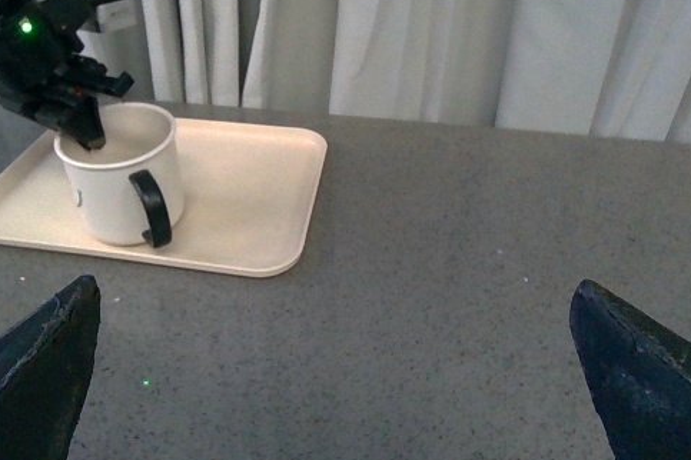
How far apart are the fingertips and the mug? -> I estimate 36.0 centimeters.
